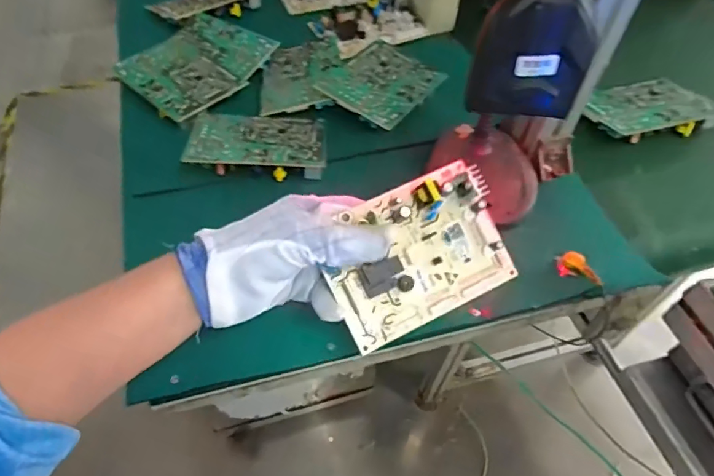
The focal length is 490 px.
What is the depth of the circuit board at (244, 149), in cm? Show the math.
Endpoints: (188, 139), (326, 151)
Physical span ≈ 14.5 cm
Span in pixels = √((326 - 188)² + (151 - 139)²) = 139 px
Depth = focal length · physical span / span in pixels = 490 · 14.5 / 139 = 51.1 cm
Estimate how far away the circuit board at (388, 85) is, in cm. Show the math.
Endpoints: (313, 87), (447, 76)
Physical span ≈ 15.1 cm
Span in pixels = √((447 - 313)² + (87 - 76)²) = 134 px
Depth = focal length · physical span / span in pixels = 490 · 15.1 / 134 = 55.2 cm
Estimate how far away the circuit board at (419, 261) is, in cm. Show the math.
Endpoints: (332, 293), (491, 219)
Physical span ≈ 12.8 cm
Span in pixels = √((491 - 332)² + (293 - 219)²) = 175 px
Depth = focal length · physical span / span in pixels = 490 · 12.8 / 175 = 35.8 cm
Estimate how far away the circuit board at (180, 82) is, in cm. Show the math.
Endpoints: (114, 68), (247, 84)
Physical span ≈ 15.7 cm
Span in pixels = √((247 - 114)² + (84 - 68)²) = 134 px
Depth = focal length · physical span / span in pixels = 490 · 15.7 / 134 = 57.4 cm
